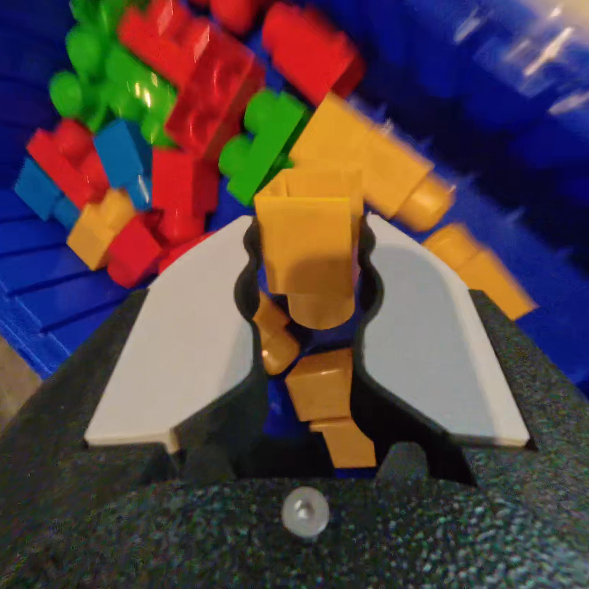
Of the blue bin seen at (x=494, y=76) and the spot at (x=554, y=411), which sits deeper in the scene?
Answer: blue bin seen at (x=494, y=76)
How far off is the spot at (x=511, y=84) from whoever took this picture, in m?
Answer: 0.126
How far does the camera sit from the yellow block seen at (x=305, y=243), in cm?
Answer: 12.5
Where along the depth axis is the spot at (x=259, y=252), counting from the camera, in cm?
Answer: 12.5
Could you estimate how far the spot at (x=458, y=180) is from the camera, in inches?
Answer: 8.4
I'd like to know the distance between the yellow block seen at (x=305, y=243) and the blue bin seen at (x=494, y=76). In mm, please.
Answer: 93
